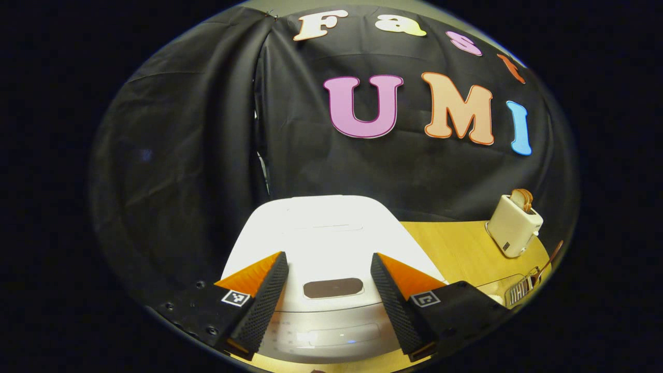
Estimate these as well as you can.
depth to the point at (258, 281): 8.8 centimeters
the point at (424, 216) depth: 52.0 centimeters
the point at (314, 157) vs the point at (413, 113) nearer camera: the point at (413, 113)
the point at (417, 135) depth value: 42.8 centimeters
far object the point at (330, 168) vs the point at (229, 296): the point at (330, 168)
